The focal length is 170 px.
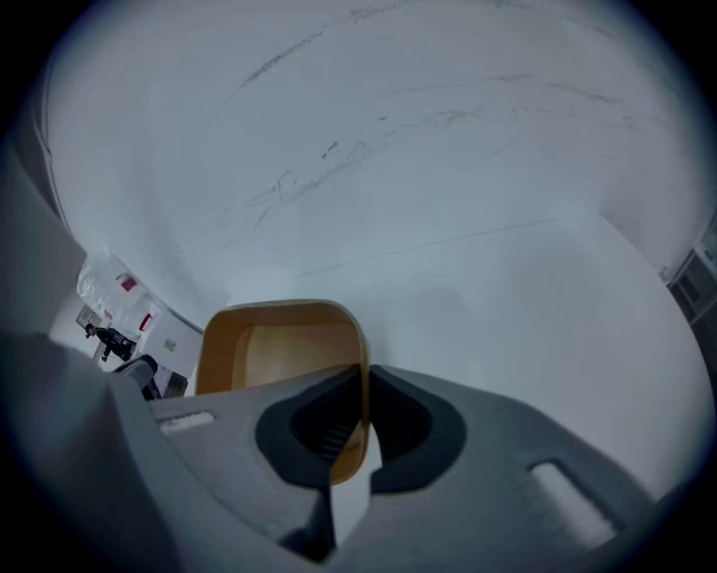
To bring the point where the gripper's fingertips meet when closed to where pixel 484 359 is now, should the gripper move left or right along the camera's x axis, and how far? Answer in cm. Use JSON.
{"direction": "right", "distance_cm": 14.6}

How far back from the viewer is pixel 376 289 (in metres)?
0.284

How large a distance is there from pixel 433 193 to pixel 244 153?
33.0 cm

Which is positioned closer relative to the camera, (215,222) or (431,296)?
(431,296)

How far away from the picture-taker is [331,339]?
0.463 ft

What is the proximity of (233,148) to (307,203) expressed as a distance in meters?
0.175

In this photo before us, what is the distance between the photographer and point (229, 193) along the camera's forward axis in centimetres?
26.8

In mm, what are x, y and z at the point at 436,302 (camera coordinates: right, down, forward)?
(107, 26, 225)

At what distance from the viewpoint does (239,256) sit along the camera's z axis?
388mm

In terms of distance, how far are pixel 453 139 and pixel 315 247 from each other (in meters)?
0.314

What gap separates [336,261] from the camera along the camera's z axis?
1.205 ft

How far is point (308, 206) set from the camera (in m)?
0.286

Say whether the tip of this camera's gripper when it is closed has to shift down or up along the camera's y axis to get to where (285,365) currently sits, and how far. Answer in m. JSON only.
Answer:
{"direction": "down", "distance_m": 0.024}

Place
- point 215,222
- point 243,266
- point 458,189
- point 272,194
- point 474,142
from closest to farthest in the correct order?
point 474,142, point 458,189, point 272,194, point 215,222, point 243,266

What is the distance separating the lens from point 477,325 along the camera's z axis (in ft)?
0.594

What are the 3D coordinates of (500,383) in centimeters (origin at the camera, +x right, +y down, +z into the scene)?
(15.0, 10.6, 13.5)

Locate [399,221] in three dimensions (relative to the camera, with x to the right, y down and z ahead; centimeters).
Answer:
(7.1, -11.4, 28.9)

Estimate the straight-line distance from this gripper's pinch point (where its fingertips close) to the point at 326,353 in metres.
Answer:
0.041

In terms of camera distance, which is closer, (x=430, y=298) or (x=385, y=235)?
(x=430, y=298)

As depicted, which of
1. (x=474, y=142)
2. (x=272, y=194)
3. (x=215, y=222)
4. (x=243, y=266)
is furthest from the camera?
(x=243, y=266)

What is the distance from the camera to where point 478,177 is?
212mm

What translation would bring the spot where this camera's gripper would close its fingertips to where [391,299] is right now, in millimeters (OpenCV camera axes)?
(56, -30, 153)

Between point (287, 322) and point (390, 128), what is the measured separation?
28.2cm

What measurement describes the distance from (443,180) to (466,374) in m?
0.275

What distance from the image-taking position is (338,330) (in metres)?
0.140

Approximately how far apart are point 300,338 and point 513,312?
0.813 feet

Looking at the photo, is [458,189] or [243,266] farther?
[243,266]
